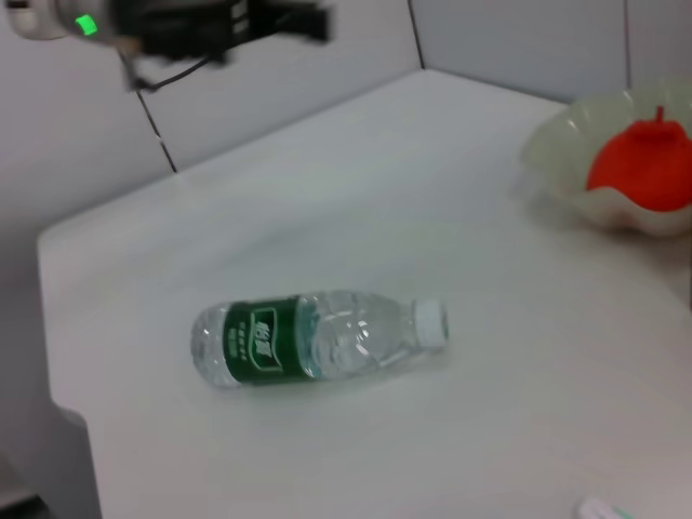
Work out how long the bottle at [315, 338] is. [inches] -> 7.2
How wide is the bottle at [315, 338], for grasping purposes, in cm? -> 6.0
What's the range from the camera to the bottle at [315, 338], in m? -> 0.430
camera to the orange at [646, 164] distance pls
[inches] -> 19.0
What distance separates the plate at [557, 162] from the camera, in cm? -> 56.7
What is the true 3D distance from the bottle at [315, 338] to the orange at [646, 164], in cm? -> 27.2
